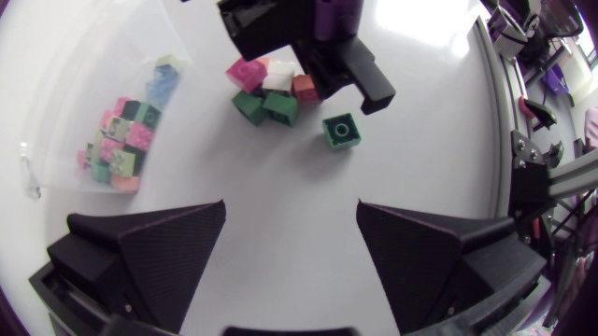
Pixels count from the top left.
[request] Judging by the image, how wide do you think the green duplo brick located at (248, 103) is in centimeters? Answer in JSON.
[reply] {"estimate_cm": 2.5}
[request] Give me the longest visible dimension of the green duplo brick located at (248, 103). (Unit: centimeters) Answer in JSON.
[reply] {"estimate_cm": 4.1}
